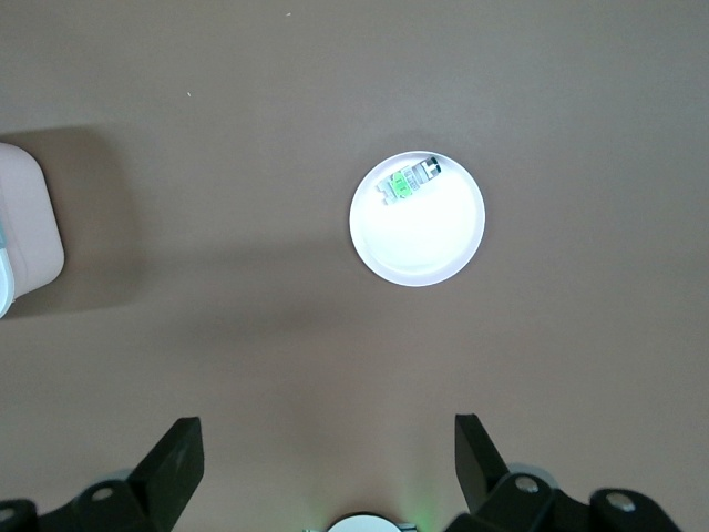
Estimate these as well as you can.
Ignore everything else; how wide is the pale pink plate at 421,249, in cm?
around 18.4 centimeters
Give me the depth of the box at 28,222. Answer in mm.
around 534 millimeters
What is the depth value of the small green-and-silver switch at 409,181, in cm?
around 56.1 centimeters
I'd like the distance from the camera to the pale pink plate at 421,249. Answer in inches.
around 23.9 inches
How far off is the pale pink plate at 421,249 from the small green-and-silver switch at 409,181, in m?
around 0.102 meters
